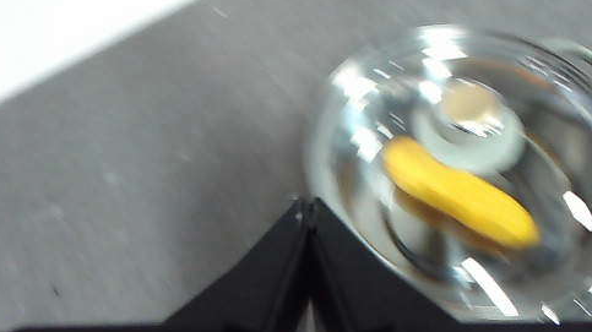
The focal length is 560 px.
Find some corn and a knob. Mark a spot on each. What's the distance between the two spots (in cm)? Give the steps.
Corn: pixel (461, 194), depth ≈ 46.8 cm
Knob: pixel (470, 123), depth ≈ 36.7 cm
Offset in the image plane ≈ 6.7 cm
Depth offset = 46.8 - 36.7 = 10.1 cm
Total distance = √(offset in the image plane² + depth offset²) = √(6.7² + 10.1²) = 12.1 cm
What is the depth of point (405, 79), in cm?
48.7
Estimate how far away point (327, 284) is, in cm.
9.3
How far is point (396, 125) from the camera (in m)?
0.50
